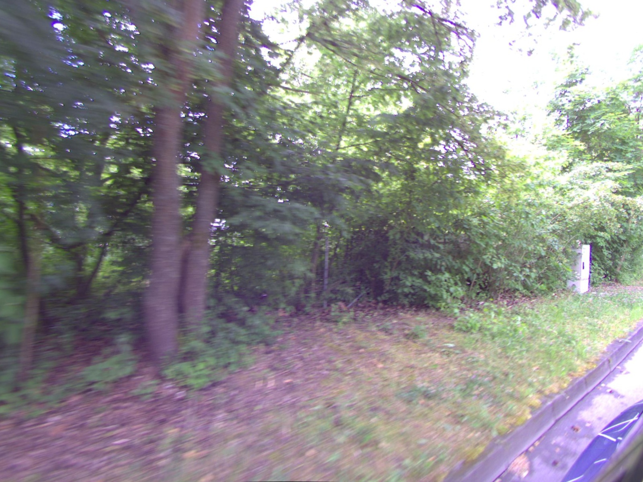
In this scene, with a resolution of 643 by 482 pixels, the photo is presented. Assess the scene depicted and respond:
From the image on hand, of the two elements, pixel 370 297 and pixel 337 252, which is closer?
pixel 370 297

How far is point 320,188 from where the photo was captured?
4214 millimetres

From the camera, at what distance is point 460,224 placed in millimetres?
7618

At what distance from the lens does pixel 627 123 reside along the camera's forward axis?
1257 cm

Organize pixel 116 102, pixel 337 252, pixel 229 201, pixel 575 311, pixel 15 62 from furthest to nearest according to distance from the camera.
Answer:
pixel 337 252
pixel 575 311
pixel 229 201
pixel 116 102
pixel 15 62

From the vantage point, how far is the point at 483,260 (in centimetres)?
728

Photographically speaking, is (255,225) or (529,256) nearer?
(255,225)

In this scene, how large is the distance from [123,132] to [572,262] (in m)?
8.91

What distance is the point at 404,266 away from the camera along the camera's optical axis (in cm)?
693

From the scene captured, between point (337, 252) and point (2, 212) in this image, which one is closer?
point (2, 212)

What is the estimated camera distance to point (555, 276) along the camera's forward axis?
9.80m

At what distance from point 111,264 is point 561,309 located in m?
6.36

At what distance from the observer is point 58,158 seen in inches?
92.2

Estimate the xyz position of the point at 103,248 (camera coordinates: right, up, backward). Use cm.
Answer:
(-240, -8, -422)

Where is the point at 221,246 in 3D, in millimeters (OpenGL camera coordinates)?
(-1038, -55, -4064)

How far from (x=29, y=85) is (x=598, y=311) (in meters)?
7.72

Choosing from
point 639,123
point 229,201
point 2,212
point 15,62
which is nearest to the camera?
point 15,62

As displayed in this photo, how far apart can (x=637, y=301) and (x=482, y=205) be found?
3.50 meters

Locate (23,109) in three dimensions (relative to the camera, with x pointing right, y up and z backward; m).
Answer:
(-1.64, 0.70, -2.07)

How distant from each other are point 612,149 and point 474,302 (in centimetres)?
803

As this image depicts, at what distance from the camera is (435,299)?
6636 millimetres

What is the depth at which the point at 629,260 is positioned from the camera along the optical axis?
13.3 metres

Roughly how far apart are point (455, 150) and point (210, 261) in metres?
3.93
